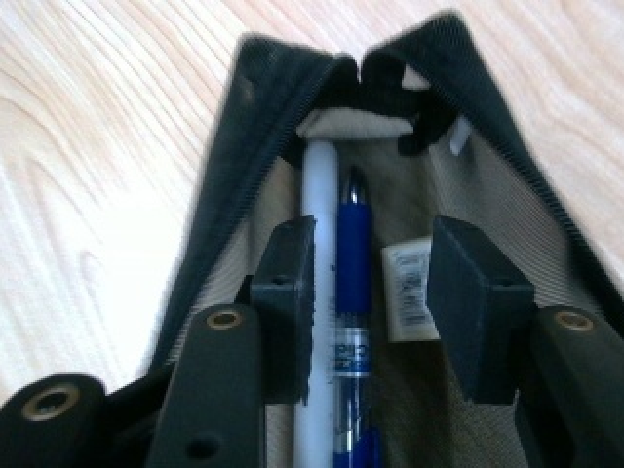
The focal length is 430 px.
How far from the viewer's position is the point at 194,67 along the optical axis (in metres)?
0.185

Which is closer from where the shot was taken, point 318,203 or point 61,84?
point 318,203

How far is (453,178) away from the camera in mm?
159

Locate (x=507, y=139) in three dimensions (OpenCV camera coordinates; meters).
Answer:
(0.043, -0.021, 0.090)

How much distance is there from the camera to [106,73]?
189 mm

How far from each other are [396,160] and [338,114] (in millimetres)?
30

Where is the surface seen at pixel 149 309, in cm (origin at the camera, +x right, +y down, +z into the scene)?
(-6.0, 2.8, 15.8)

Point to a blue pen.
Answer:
(353, 242)

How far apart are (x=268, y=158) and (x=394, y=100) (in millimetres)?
63

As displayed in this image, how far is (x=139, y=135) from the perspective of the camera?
7.05 inches

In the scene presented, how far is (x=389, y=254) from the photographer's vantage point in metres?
0.152

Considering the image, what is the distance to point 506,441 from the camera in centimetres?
13.3

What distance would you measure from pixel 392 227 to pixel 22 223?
14.7 cm

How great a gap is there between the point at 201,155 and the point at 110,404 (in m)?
0.126

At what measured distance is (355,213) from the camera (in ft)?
0.488

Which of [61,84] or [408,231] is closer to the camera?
[408,231]

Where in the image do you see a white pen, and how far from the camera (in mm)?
(320, 184), 152 mm

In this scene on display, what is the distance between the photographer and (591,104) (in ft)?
0.531

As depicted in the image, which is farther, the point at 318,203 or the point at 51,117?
the point at 51,117

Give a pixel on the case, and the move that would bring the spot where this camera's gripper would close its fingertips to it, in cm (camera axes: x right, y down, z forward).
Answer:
(236, 155), offset (-3.1, -2.4, -1.6)
